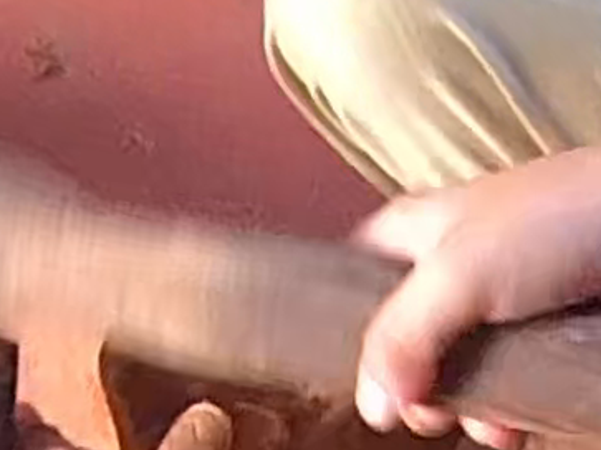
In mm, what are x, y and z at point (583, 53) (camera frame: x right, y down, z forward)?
(75, -46, 301)

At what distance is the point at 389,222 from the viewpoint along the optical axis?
0.315 m

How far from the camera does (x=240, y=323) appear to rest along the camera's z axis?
30.3 centimetres

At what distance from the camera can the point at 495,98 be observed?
0.304 metres

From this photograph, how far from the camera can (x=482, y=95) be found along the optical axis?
305 millimetres

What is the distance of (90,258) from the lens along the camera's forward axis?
32.8 cm

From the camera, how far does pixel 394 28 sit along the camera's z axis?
0.301m

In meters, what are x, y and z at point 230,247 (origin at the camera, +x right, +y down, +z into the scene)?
(-0.018, 0.006, 0.316)

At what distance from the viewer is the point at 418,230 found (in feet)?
0.986

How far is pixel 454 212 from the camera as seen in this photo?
0.290 meters

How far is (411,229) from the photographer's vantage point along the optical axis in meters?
0.304
